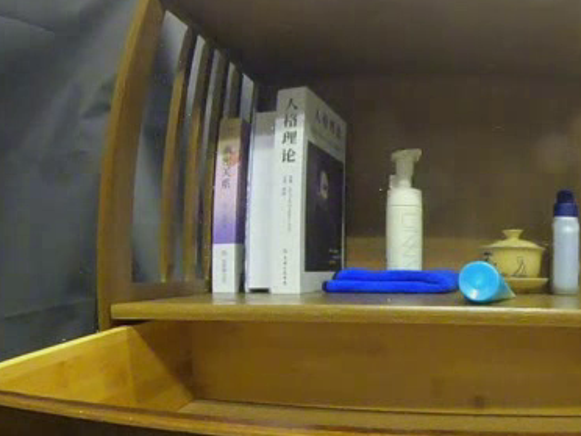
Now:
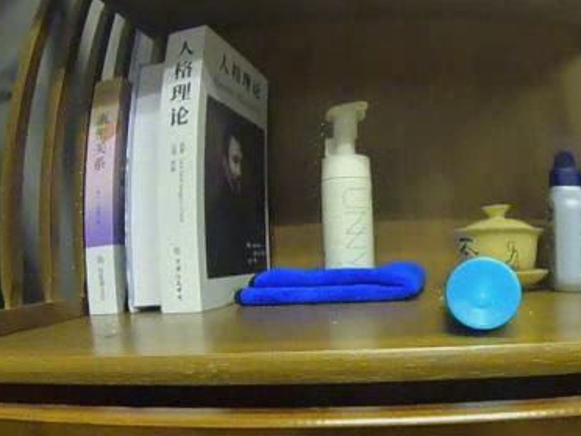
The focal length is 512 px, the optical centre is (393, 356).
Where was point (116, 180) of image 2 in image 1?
[238, 197]
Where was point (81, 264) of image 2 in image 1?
[209, 255]
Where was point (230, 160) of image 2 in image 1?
[320, 187]
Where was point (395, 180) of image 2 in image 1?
[443, 205]
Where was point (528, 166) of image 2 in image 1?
[544, 197]
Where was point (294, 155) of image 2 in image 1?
[365, 183]
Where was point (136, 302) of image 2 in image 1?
[250, 285]
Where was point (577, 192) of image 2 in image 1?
[572, 221]
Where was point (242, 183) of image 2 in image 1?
[328, 204]
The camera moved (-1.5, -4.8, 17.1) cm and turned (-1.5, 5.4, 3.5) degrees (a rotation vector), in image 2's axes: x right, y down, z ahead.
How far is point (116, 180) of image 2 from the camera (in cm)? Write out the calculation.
Match in image 1: (238, 197)
Lens distortion: too large to triangulate
Estimated depth ~ 36.4 cm
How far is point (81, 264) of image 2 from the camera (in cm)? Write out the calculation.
Match in image 1: (209, 255)
Lens distortion: too large to triangulate
Estimated depth ~ 38.0 cm
